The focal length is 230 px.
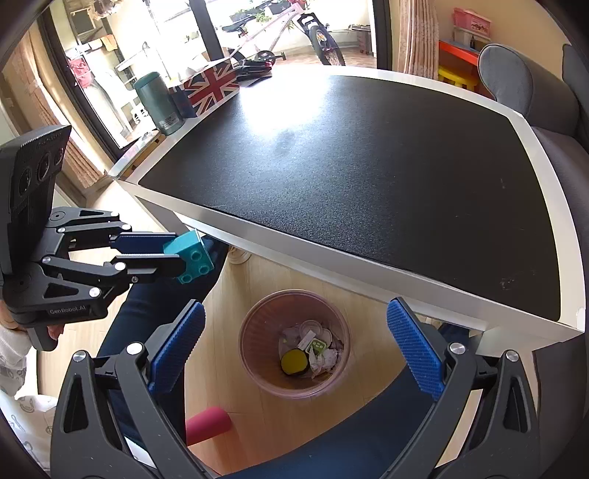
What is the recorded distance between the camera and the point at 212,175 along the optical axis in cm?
28.7

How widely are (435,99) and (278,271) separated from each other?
2.065 feet

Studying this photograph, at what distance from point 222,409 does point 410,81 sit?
0.971m

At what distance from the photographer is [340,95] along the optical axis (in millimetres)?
359

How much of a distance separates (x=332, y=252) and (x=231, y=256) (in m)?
0.600

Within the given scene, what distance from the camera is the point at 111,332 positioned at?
23.5 centimetres

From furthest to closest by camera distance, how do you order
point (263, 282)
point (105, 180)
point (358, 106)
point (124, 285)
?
point (105, 180) > point (263, 282) > point (358, 106) > point (124, 285)

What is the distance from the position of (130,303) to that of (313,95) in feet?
1.598

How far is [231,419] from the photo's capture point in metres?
0.468

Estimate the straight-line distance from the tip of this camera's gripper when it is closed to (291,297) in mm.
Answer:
332

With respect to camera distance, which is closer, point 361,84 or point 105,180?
point 361,84

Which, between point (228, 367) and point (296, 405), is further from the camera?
point (228, 367)

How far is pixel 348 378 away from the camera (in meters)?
0.495

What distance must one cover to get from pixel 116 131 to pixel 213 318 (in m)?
1.934

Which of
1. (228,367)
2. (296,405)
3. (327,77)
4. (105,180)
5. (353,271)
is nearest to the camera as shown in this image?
(353,271)

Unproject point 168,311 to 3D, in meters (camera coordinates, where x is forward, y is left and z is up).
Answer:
(0.307, 0.200, -0.115)

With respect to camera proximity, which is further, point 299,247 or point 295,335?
point 295,335

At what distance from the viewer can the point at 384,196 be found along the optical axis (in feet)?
0.700

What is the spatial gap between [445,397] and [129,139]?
105.77 inches

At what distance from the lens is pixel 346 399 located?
18.27 inches

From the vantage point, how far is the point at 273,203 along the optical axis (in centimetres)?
23.6

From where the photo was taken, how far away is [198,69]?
41.0 cm

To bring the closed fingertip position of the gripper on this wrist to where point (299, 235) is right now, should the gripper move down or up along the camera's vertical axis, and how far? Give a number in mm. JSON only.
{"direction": "up", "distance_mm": 40}

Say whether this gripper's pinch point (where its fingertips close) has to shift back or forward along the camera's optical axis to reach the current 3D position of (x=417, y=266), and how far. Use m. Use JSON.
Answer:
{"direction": "forward", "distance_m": 0.040}

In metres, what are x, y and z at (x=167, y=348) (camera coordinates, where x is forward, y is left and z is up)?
(0.071, 0.050, -0.043)

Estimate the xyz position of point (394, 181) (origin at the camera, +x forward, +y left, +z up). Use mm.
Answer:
(222, -107, 61)

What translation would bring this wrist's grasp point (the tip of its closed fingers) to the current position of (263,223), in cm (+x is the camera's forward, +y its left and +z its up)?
(9.4, 3.2, 5.2)
